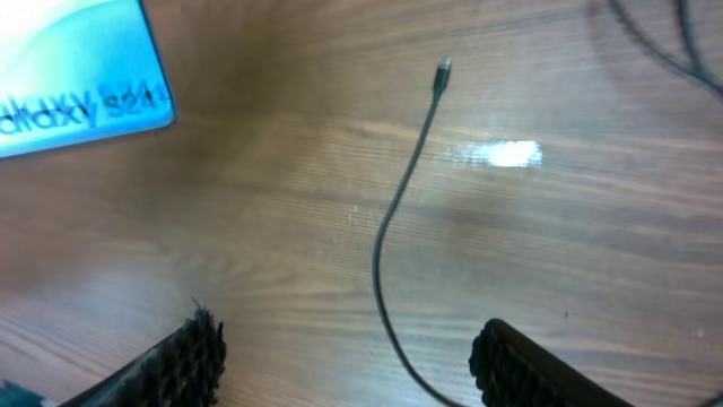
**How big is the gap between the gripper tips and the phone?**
approximately 15.2 centimeters

